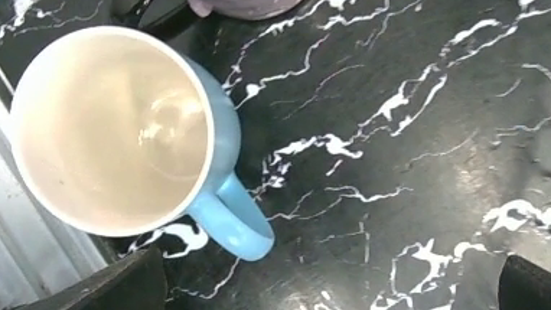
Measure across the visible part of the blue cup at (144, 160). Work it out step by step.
Actual span ≈ 7.6 cm
Edges: (132, 235), (164, 42)
Span in the image = sqrt((164 - 132)^2 + (235 - 42)^2) = 196 px
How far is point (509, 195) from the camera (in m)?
0.318
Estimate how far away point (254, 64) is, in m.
0.318
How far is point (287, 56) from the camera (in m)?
0.317
